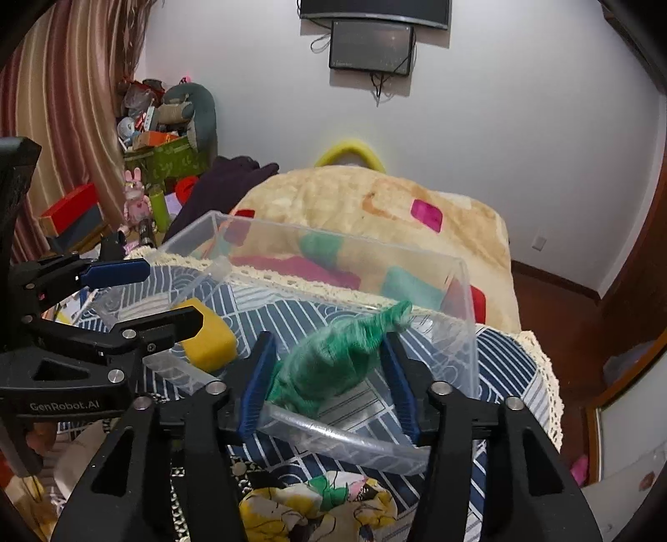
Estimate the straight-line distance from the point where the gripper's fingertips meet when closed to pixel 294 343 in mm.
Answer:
91

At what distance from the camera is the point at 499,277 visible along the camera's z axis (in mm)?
496

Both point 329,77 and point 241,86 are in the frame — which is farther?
point 241,86

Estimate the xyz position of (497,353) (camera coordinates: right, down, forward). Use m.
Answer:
(0.150, 0.067, 0.182)

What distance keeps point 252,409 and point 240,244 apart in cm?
21.4

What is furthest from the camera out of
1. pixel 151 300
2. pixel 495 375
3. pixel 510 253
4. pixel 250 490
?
pixel 510 253

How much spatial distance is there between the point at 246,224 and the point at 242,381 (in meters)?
0.19

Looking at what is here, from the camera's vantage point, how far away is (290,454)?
0.462ft

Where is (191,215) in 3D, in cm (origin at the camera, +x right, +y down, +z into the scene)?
(-36.0, -16.5, 60.9)

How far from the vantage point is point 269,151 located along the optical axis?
1414mm

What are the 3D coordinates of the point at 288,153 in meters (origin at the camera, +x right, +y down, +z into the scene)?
(-0.221, -0.731, 1.391)

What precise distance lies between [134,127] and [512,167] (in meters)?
2.33

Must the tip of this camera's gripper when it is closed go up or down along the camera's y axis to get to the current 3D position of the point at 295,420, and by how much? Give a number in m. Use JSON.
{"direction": "down", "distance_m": 0.024}

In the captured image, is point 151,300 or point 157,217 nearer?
point 151,300

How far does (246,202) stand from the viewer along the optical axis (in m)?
0.60

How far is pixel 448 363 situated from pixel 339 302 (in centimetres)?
12.5

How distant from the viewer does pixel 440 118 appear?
101.9 cm

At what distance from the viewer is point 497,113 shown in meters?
0.88

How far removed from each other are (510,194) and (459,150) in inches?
15.28

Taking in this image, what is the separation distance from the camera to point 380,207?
1.872 ft

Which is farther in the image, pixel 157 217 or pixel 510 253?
pixel 510 253

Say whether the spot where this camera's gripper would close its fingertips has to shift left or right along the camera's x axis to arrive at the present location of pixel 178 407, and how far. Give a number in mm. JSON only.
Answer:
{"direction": "left", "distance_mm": 47}

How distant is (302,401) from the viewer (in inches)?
5.07

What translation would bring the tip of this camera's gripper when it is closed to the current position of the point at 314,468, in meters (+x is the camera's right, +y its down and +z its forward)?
(-0.009, 0.087, 0.004)

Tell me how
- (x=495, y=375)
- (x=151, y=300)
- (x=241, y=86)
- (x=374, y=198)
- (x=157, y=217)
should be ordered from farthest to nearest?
(x=241, y=86), (x=157, y=217), (x=374, y=198), (x=151, y=300), (x=495, y=375)

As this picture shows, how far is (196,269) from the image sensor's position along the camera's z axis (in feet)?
0.80

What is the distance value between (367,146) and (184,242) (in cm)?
127.2
